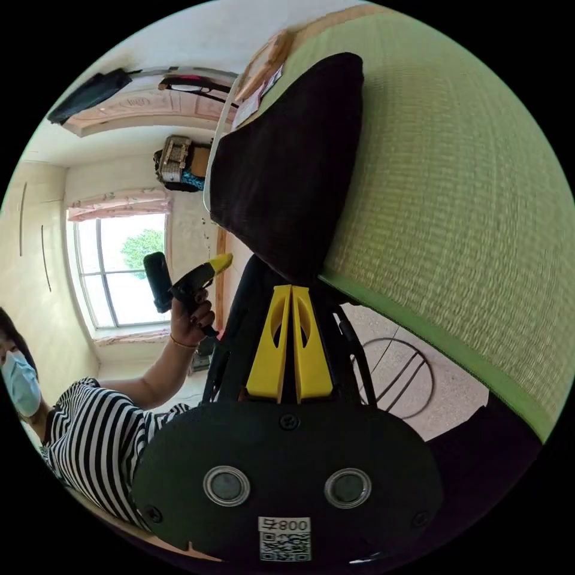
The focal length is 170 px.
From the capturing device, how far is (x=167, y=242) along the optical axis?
2.75 metres

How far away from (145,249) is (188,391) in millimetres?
3293

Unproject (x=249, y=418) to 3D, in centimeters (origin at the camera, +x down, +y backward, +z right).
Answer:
(4.0, -4.5, -1.3)

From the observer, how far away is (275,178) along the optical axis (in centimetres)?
27.9

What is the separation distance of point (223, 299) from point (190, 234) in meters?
1.63

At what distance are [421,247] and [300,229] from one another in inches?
6.73

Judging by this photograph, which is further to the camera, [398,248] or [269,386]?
[398,248]

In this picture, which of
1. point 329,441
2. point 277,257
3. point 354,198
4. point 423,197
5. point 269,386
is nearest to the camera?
point 329,441

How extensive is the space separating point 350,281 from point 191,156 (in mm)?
2871

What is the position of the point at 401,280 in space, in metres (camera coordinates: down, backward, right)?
(-0.015, -0.166, 0.128)

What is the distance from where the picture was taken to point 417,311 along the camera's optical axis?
0.493ft

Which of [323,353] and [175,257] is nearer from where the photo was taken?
[323,353]

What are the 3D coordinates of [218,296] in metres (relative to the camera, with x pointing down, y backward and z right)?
(0.059, -3.760, -1.640)

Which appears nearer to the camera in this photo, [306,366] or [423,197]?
[306,366]

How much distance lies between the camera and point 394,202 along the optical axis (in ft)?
0.53

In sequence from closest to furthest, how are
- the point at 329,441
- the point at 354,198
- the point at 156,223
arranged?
the point at 329,441 → the point at 354,198 → the point at 156,223

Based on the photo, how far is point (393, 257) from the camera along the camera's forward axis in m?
0.17

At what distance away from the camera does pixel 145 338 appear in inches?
121.75

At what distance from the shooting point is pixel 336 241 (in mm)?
239

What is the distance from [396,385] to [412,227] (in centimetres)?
99.0

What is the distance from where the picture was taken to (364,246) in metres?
0.20

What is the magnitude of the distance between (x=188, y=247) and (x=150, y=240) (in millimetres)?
856

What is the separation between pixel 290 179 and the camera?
9.91 inches
